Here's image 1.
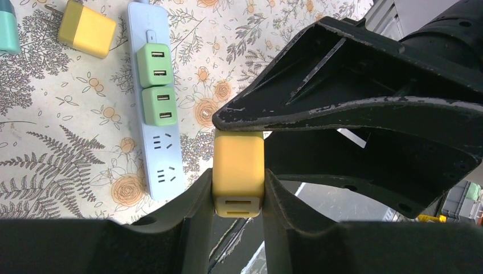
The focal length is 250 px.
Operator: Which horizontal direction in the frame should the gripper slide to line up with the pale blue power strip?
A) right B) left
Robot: B
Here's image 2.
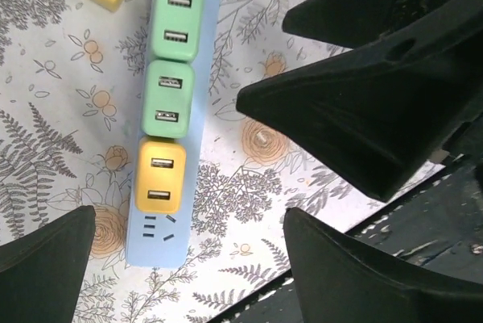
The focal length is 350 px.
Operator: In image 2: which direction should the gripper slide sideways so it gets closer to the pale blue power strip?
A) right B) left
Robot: B
